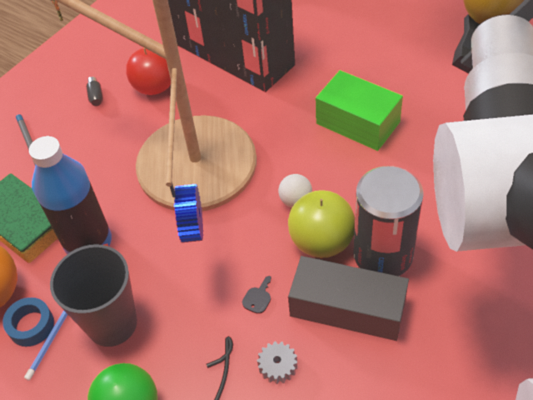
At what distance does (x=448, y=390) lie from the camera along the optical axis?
73.3cm

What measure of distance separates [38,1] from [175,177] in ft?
5.110

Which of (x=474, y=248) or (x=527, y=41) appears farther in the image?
(x=527, y=41)

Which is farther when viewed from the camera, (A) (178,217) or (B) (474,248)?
(A) (178,217)

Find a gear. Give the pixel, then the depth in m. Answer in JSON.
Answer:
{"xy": [188, 213], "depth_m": 0.702}

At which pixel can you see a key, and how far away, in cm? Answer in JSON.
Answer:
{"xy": [257, 297], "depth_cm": 80.7}

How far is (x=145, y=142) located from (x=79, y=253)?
235 millimetres

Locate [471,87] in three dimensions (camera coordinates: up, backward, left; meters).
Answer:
(0.096, -0.637, -0.176)

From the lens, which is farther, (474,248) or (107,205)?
(107,205)

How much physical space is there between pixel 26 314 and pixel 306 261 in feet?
1.034

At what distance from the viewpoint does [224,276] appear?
0.830m

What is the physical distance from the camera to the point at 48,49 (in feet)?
3.561

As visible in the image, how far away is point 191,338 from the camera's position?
78.7 centimetres

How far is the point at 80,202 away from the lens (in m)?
0.783

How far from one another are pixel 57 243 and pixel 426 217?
43.3 centimetres

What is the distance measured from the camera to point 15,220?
0.861m

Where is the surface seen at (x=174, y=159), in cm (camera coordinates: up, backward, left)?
(5.0, -92.1, 11.4)

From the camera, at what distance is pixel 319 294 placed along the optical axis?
2.487ft

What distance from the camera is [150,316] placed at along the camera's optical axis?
2.645 ft
